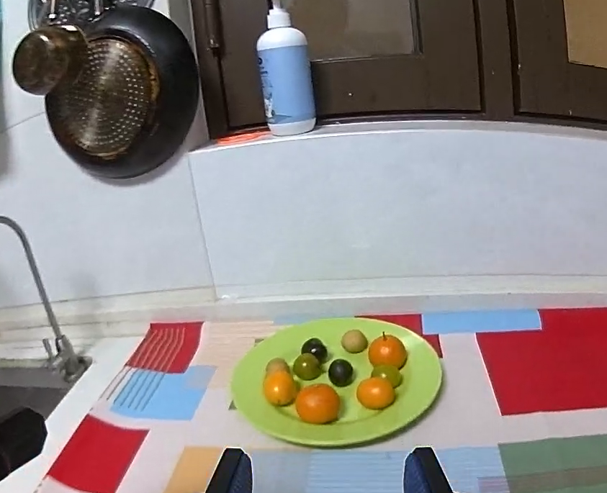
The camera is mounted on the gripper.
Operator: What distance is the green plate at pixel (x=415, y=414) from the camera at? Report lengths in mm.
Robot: Around 364 millimetres.
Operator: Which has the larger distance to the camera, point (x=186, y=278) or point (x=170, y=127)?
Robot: My answer is point (x=186, y=278).
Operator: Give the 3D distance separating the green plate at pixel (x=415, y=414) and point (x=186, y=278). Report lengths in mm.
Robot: approx 368 millimetres
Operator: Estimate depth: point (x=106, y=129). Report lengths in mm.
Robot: It's roughly 493 millimetres from the lens.
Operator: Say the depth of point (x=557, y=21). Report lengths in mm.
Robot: 463 millimetres, roughly.
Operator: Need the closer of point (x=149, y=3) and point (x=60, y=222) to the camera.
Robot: Point (x=149, y=3) is the nearer one.
